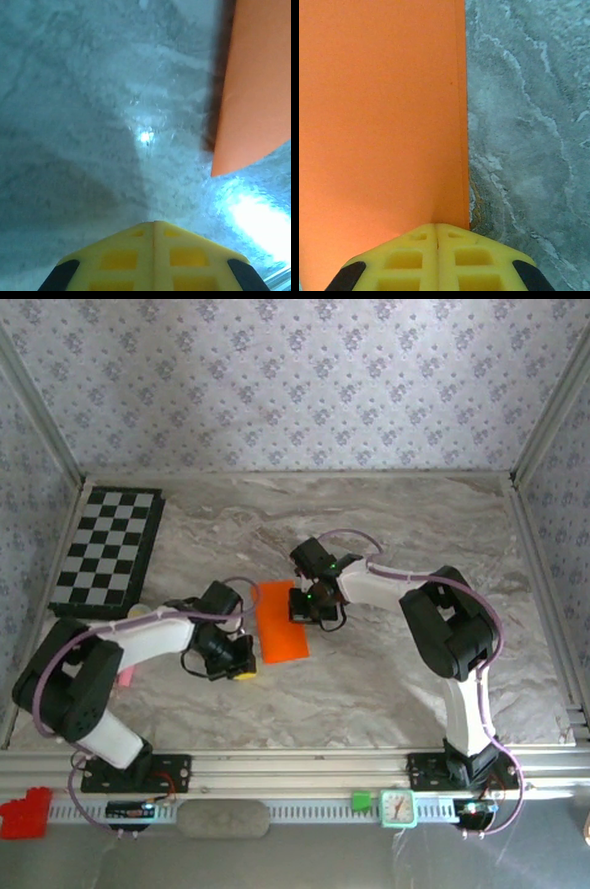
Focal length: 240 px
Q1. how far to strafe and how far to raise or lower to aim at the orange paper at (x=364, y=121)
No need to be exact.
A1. For a straight-on approach to the orange paper at (x=364, y=121), shift the end effector 28 mm left and 42 mm up.

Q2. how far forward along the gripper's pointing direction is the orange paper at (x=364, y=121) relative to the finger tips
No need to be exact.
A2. Projected onto the approach axis, the distance from the fingertips to the orange paper at (x=364, y=121) comes to 14 mm.

